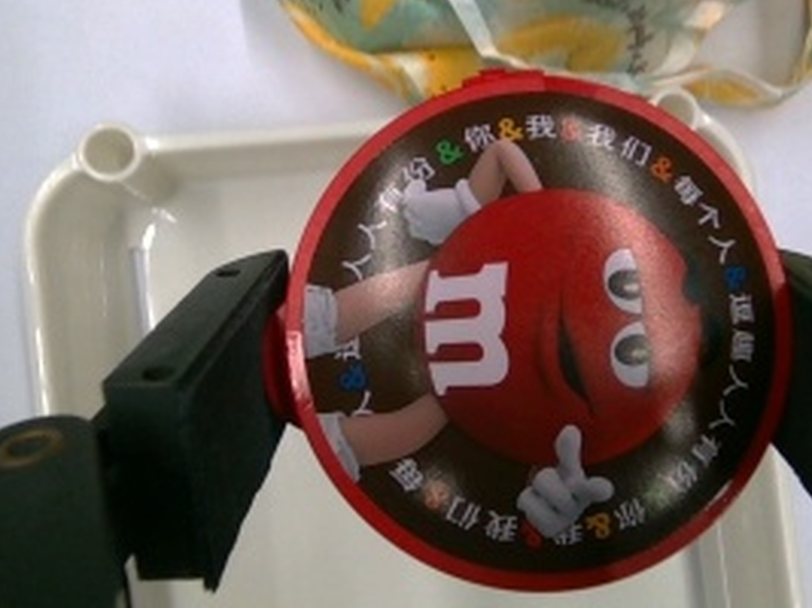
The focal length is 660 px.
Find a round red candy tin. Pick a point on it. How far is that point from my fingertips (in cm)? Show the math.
Where the fingertips would meet: pixel (513, 281), depth ≈ 11.2 cm
Round red candy tin: pixel (533, 335), depth ≈ 8.1 cm
Forward = object depth - fingertip depth = 8.1 - 11.2 = -3.1 cm
Right of the fingertips ≈ 0.0 cm
Down from the fingertips ≈ 0.5 cm
Total distance = √(forward² + right² + down²) = √((-3.1)² + 0.0² + 0.5²) = 3.1 cm
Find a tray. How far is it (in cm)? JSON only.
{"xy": [123, 244], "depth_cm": 20.8}
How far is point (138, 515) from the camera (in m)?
0.066
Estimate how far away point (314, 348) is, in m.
0.081
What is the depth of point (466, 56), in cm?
20.6
